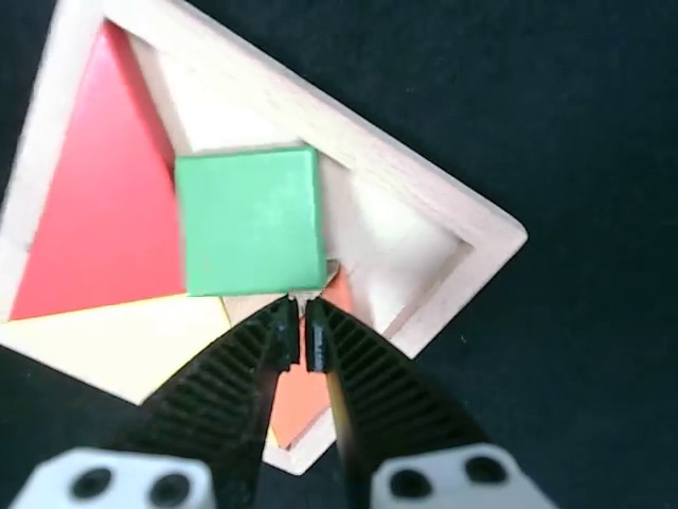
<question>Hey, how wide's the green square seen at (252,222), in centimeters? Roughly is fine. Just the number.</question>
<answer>4</answer>
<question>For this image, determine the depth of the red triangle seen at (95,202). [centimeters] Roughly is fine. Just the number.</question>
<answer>13</answer>
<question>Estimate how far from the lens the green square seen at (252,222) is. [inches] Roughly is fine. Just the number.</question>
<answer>5</answer>
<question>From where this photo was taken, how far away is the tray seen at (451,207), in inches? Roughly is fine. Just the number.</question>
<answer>5</answer>
